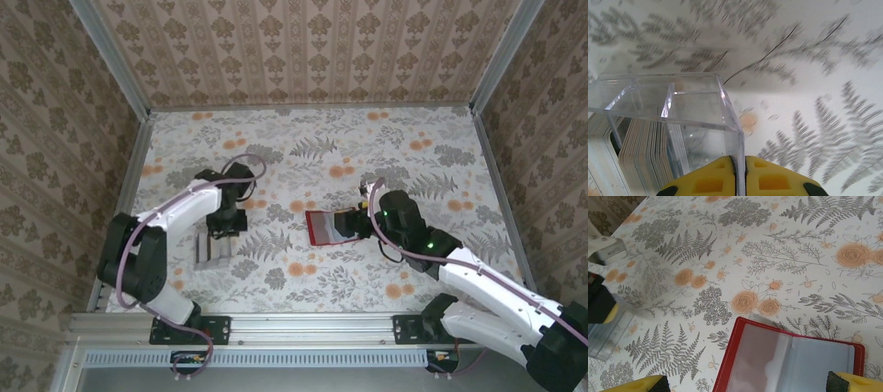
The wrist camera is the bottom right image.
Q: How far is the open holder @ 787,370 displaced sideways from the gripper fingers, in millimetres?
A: Right: 49 mm.
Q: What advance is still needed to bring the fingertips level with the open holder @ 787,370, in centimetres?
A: 12.3 cm.
